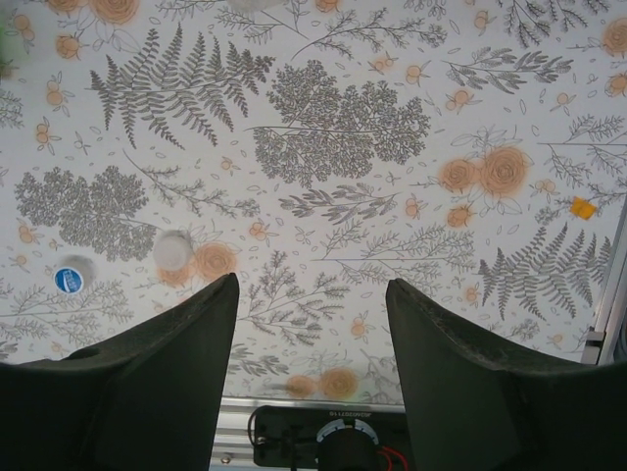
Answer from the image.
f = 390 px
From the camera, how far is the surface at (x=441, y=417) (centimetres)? about 8.5 centimetres
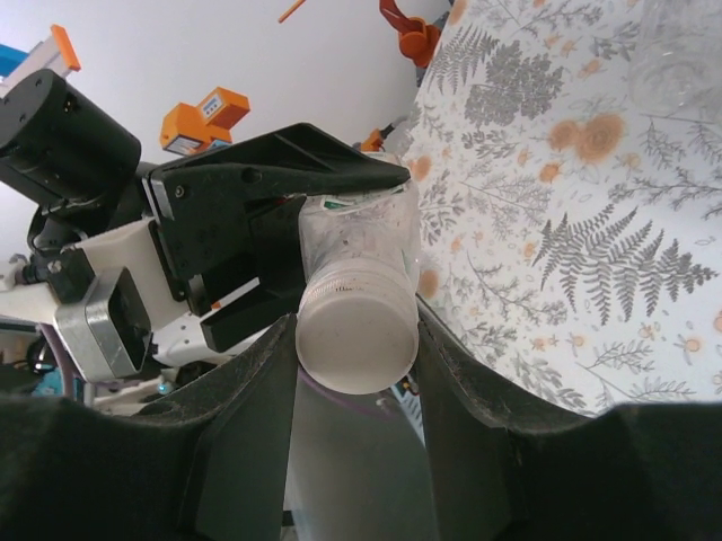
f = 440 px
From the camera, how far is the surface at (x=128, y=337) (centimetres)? about 20.3 centimetres
